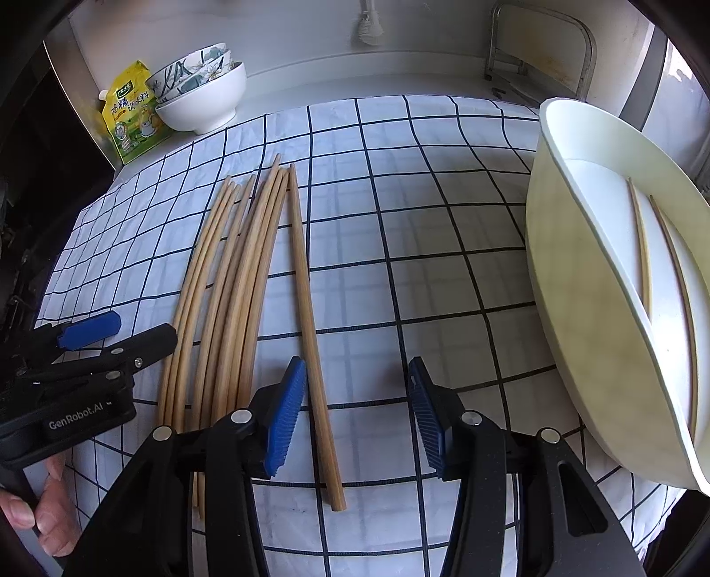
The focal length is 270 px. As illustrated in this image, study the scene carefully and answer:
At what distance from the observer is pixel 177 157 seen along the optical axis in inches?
9.17

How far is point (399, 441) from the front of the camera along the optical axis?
0.113m

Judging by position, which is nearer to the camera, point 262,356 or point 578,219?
point 578,219

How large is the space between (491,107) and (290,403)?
0.959ft

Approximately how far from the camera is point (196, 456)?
0.207 ft

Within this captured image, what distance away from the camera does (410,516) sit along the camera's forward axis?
0.311ft

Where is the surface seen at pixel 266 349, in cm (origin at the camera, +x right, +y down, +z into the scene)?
(-4.8, 2.5, 13.9)

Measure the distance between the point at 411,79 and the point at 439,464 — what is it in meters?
0.445

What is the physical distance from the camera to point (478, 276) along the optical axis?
14.5 centimetres

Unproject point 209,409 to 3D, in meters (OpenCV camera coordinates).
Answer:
(-0.078, 0.057, 0.122)

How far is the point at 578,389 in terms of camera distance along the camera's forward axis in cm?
8.6

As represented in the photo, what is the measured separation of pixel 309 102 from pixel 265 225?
0.234 m

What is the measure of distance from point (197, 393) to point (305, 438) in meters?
0.065

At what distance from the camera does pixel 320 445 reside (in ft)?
0.371

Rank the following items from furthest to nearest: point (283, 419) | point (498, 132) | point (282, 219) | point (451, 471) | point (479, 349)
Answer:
point (498, 132) > point (282, 219) > point (479, 349) > point (283, 419) > point (451, 471)

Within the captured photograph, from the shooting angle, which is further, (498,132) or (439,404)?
(498,132)

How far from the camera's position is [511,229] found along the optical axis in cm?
15.7
